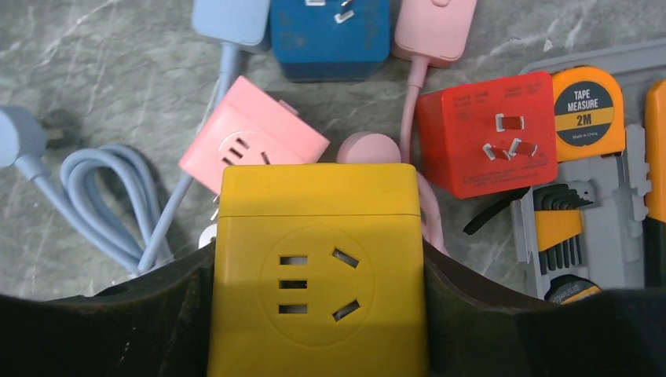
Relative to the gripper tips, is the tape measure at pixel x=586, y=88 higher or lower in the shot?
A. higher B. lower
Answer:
A
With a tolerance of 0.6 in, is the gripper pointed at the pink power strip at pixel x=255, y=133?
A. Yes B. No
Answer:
B
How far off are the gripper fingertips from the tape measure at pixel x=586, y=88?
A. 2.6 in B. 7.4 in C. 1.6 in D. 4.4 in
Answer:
B
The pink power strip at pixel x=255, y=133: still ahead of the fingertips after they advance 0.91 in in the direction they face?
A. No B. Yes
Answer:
B
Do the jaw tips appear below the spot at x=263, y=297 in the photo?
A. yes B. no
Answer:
B
